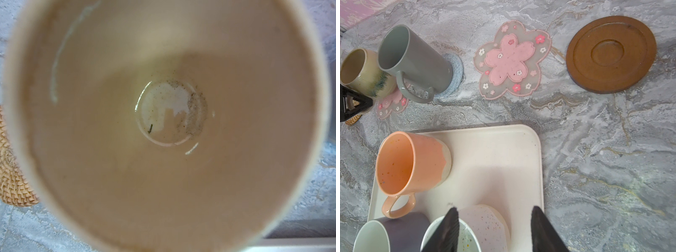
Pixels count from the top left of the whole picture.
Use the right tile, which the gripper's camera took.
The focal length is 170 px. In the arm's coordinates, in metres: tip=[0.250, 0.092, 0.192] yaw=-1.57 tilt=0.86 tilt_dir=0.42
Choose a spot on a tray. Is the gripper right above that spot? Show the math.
Tray: at (498, 159)
Spot straight below the gripper: (544, 190)
Error right in the picture ≈ -0.071 m
Error up in the picture ≈ 0.044 m
Picture right, in the arm's axes = (cos(yaw), sin(yaw)) = (cos(-1.57), sin(-1.57)) = (0.001, -1.000)
Picture up, in the arm's axes = (-sin(yaw), cos(yaw)) = (1.000, 0.001)
Move = error right * picture right + error up * picture up = -0.071 * (0.001, -1.000) + 0.044 * (1.000, 0.001) = (0.044, 0.071) m
New position = tip + move = (0.250, 0.092) + (0.044, 0.071) = (0.294, 0.163) m
Length of the move = sqrt(0.044^2 + 0.071^2) = 0.084 m
Lined up (within 0.02 m)? 0.084 >= 0.02, so no
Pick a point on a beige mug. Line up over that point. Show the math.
Beige mug: at (363, 75)
Spot straight below the gripper: (544, 190)
Error right in the picture ≈ -0.331 m
Error up in the picture ≈ 0.207 m
Picture right, in the arm's axes = (cos(yaw), sin(yaw)) = (cos(-1.57), sin(-1.57)) = (0.001, -1.000)
Picture up, in the arm's axes = (-sin(yaw), cos(yaw)) = (1.000, 0.001)
Move = error right * picture right + error up * picture up = -0.331 * (0.001, -1.000) + 0.207 * (1.000, 0.001) = (0.207, 0.331) m
New position = tip + move = (0.250, 0.092) + (0.207, 0.331) = (0.457, 0.423) m
Length of the move = sqrt(0.207^2 + 0.331^2) = 0.390 m
Lined up before moving (within 0.02 m)? 0.390 >= 0.02, so no
